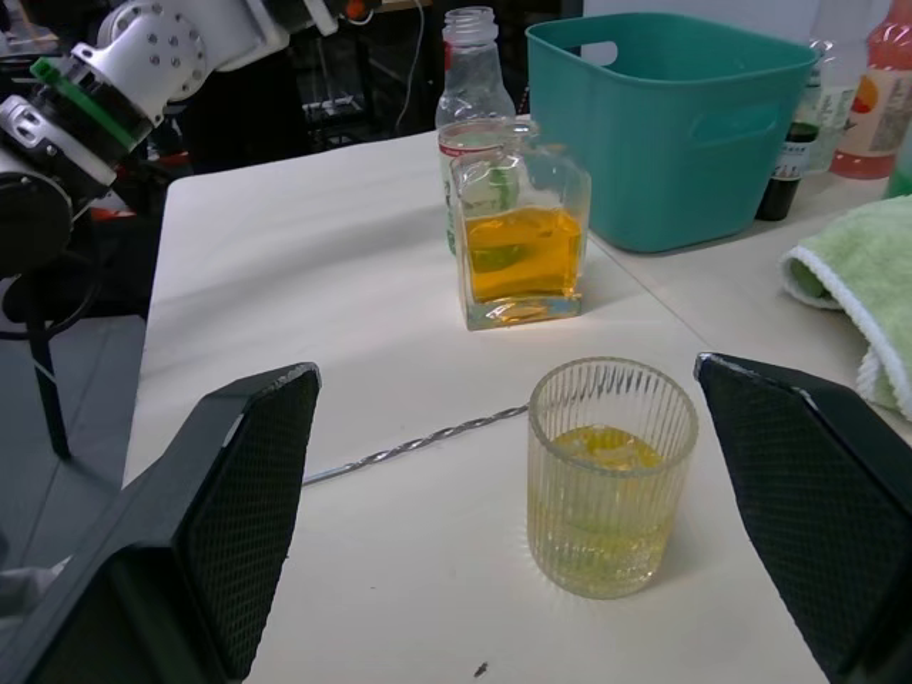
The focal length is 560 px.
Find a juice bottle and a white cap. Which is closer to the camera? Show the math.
Juice bottle: pixel (881, 107), depth ≈ 52.9 cm
White cap: pixel (470, 24), depth ≈ 39.2 cm
Comparison: 39.2 < 52.9
Closer to the camera: white cap
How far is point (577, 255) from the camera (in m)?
0.39
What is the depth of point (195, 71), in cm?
36.5
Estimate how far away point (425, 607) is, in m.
0.26
